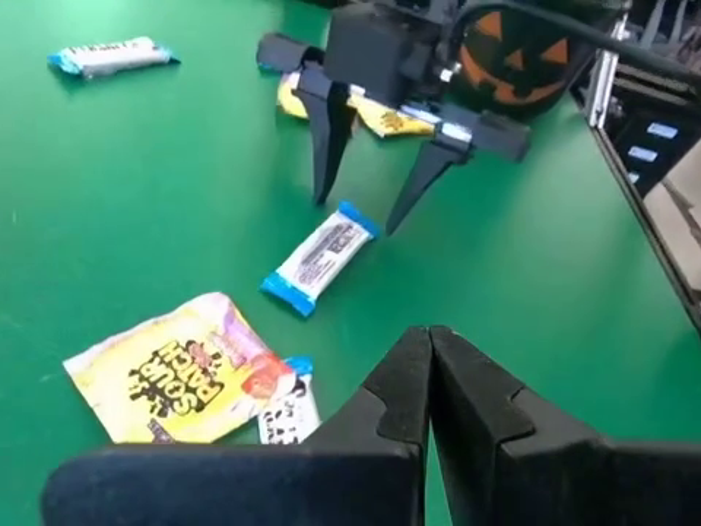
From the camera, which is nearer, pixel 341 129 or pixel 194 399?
pixel 194 399

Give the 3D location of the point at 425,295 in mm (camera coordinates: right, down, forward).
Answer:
(50, 22, 310)

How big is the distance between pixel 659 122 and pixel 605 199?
312 mm

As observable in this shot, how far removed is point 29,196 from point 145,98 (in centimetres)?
12.6

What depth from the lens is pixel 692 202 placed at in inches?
88.07

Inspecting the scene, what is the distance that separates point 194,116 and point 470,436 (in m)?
0.366

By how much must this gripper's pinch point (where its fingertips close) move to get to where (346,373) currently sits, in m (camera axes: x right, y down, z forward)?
(-0.021, 0.040, 0.151)

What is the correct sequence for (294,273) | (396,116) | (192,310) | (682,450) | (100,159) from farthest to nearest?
(396,116) → (100,159) → (294,273) → (192,310) → (682,450)

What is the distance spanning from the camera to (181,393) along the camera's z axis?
222 mm

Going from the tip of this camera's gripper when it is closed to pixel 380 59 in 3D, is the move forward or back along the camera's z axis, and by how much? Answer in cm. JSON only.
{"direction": "forward", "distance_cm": 12.4}

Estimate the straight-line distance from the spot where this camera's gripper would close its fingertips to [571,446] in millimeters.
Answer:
68

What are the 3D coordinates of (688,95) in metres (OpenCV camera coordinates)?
(0.502, -0.249, 0.660)

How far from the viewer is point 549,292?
33.8 cm

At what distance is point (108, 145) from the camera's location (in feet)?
1.099

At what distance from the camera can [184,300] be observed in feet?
0.879

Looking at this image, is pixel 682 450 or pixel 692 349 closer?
pixel 682 450

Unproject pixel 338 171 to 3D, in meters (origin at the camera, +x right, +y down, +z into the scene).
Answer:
(-0.009, -0.071, 0.372)

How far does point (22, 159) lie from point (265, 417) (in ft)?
0.747

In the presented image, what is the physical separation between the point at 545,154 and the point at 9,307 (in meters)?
0.453

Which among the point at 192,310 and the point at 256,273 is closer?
the point at 192,310

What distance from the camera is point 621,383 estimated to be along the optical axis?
0.297 metres

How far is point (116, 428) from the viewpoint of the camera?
20.7 centimetres

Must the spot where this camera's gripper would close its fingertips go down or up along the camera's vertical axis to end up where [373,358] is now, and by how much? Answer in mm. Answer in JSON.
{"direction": "down", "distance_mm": 35}

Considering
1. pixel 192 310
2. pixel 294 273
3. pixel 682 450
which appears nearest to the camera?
pixel 682 450

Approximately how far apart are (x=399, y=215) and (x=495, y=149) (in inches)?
3.09

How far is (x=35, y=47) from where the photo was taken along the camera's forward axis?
38.8 cm

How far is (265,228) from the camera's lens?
1.038ft
